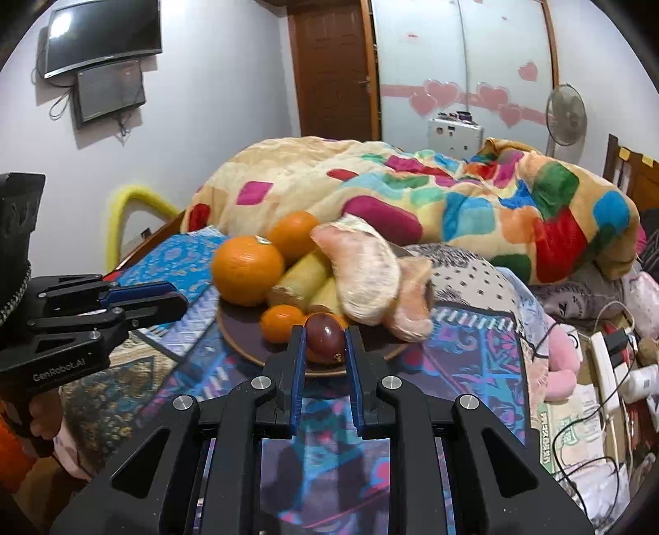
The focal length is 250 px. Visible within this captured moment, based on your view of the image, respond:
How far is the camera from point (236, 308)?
0.219m

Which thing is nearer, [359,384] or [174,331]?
[359,384]

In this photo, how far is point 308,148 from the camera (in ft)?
2.704

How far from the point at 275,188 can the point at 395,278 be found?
0.491 metres

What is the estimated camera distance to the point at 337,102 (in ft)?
7.200

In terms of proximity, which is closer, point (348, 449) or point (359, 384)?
point (359, 384)

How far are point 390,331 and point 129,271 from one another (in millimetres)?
395

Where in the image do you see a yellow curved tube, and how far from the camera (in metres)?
[129,194], 0.965 metres

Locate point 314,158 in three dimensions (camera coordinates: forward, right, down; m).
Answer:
(0.787, -0.025, -0.379)

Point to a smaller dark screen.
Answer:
(111, 91)

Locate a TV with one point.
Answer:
(103, 35)

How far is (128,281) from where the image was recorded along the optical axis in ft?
0.999

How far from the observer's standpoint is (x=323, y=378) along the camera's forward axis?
169mm

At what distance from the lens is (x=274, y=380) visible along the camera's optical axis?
0.078 meters

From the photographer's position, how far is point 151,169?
109.3 cm

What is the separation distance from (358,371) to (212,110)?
6.349 ft

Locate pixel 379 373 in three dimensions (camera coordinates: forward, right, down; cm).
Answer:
(8.2, 2.0, 3.5)

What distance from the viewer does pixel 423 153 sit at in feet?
3.007

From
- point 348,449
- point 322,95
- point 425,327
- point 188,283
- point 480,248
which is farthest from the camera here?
point 322,95

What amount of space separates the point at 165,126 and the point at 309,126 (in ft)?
5.740
